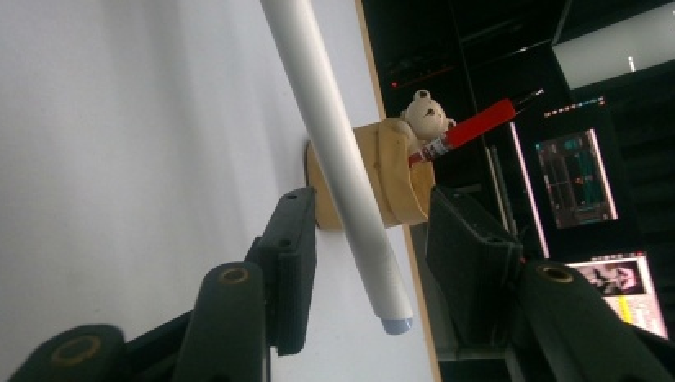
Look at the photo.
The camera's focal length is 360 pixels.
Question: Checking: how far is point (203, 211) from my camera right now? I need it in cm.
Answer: Along the camera's viewing axis, point (203, 211) is 16.7 centimeters out.

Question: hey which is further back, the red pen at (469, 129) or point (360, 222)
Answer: Measured from the camera, the farther of the red pen at (469, 129) and point (360, 222) is the red pen at (469, 129).

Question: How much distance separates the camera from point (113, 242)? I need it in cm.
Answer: Point (113, 242) appears at a camera distance of 12.7 centimeters.

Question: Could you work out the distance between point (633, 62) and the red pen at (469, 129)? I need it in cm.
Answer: The Euclidean distance from point (633, 62) to the red pen at (469, 129) measures 275.5 centimeters.

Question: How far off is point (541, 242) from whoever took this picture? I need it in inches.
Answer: The depth of point (541, 242) is 58.2 inches.

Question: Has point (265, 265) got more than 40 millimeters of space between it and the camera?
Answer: yes

